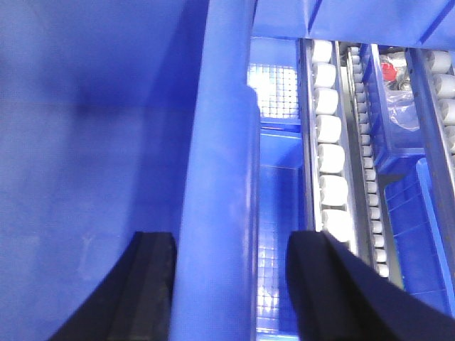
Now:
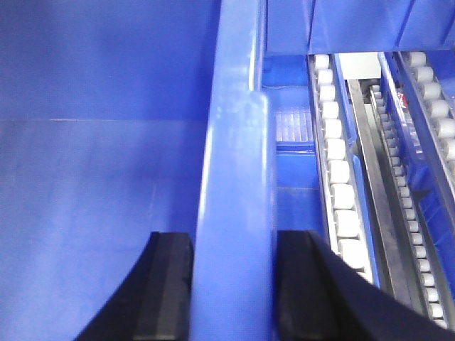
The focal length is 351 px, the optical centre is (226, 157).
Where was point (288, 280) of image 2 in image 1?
on the gripper
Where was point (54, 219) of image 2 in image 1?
out of view
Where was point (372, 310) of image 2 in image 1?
on the gripper
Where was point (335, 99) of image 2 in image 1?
[333, 87]
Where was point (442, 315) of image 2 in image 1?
hidden
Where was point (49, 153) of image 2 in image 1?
out of view
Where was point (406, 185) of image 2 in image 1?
[372, 166]
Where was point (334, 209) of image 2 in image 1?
hidden
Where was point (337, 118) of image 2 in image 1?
[334, 117]
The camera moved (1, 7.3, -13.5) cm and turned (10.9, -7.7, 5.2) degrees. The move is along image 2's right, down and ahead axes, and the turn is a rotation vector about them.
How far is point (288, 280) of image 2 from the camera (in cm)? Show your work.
Same point in image 1: it moves with the camera, so can't triangulate
Depth by eye ~ 8.9 cm
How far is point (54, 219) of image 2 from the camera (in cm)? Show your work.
Same point in image 1: out of view, so can't triangulate
Depth by eye ~ 29.0 cm
